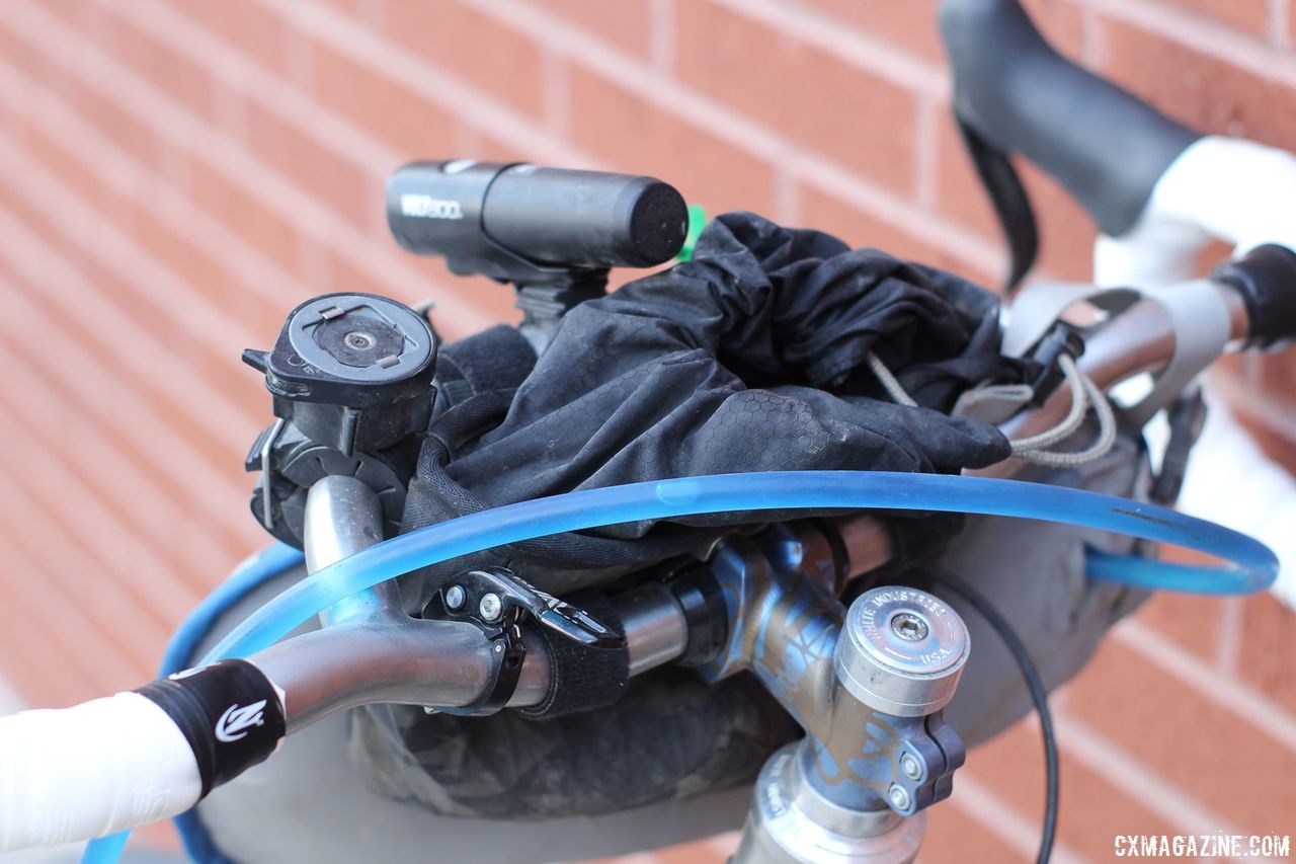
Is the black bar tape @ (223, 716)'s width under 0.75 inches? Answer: no
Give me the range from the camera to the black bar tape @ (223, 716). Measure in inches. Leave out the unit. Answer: 22.5
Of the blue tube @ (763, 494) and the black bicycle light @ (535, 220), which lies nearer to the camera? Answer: blue tube
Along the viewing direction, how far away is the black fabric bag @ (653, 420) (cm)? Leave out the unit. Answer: 68.6
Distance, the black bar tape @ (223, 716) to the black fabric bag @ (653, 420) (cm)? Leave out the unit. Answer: 17.6
